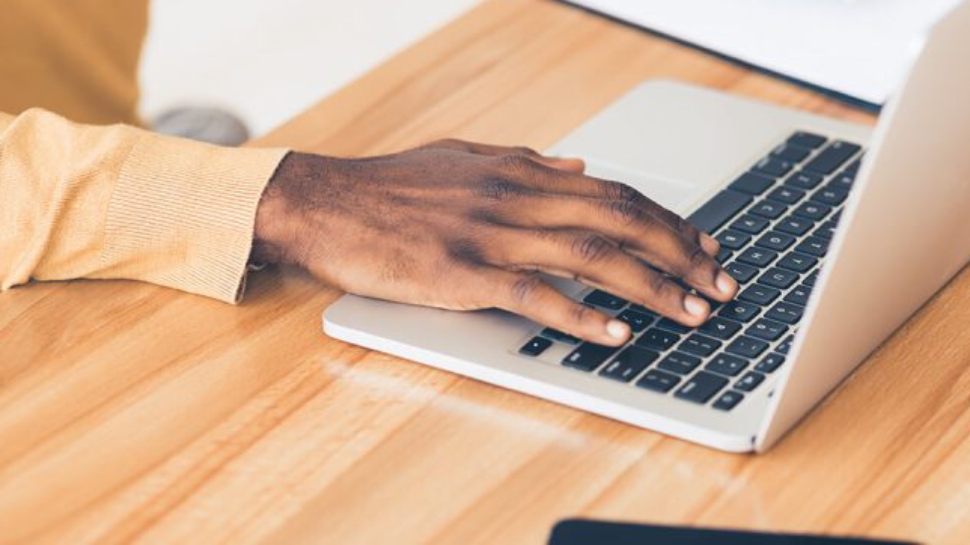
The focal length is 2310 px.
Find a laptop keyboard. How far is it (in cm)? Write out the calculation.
Location: (764, 274)
Endpoints: (637, 386), (860, 148)
Span in pixels = √((860 − 637)² + (386 − 148)²) = 326 px
True span ≈ 13.8 cm
Depth = focal length × true span / span in pixels = 2310 × 13.8 / 326 = 97.8 cm
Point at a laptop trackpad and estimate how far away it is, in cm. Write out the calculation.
Location: (648, 184)
Endpoints: (588, 163), (692, 199)
Span in pixels = √((692 − 588)² + (199 − 163)²) = 110 px
True span ≈ 5.0 cm
Depth = focal length × true span / span in pixels = 2310 × 5.0 / 110 = 105.0 cm
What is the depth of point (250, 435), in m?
0.920
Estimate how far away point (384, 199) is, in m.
1.004
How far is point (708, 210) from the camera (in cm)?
103.3
